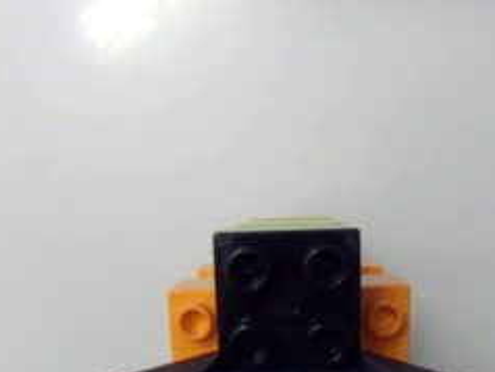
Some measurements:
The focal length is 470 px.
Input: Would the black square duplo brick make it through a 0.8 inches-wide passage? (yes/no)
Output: no
